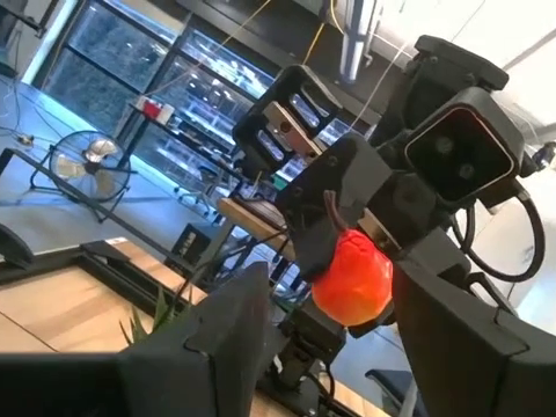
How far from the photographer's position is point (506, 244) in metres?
3.93

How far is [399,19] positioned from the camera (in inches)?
145.26

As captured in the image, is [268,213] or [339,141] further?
[268,213]

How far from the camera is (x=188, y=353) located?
5.7 centimetres

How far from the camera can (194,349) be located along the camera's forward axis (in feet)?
0.19

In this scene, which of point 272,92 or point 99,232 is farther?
point 99,232

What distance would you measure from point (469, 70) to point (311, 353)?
1.488 ft

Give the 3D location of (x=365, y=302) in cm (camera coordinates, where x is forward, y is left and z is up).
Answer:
(12.2, -2.9, -3.1)

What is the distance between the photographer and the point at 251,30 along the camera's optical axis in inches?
173.49

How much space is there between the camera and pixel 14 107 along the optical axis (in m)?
3.94

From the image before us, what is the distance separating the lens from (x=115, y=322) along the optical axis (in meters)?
0.51

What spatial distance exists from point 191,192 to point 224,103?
114.5 centimetres

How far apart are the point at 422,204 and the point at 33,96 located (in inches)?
209.40

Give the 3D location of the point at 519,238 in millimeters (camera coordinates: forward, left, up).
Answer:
(3901, -2637, -322)

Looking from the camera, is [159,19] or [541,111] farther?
[159,19]

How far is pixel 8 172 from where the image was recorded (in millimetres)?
2839

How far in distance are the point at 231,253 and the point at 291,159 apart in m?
2.36
